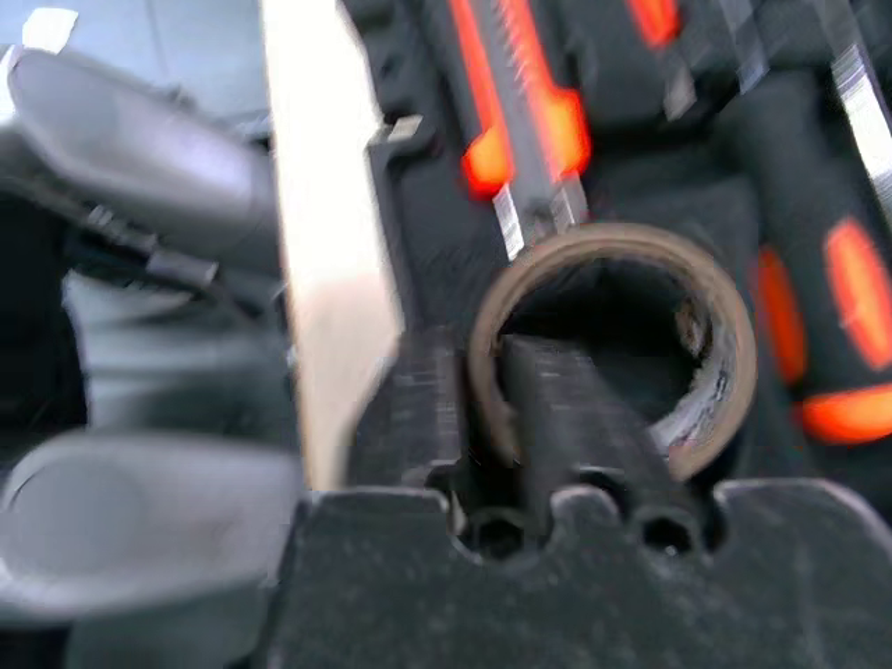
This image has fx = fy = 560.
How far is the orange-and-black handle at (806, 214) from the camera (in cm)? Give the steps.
True size: about 8.8 cm
Edge pixels: (770, 74), (866, 440)
Size in the image = sqrt((866 - 770)^2 + (440 - 74)^2) = 378 px
Distance = focal length * true size / size in the image = 560 * 8.8 / 378 = 13.0 cm
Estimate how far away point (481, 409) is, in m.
0.092
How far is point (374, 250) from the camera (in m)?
0.146
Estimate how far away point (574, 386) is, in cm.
7.6
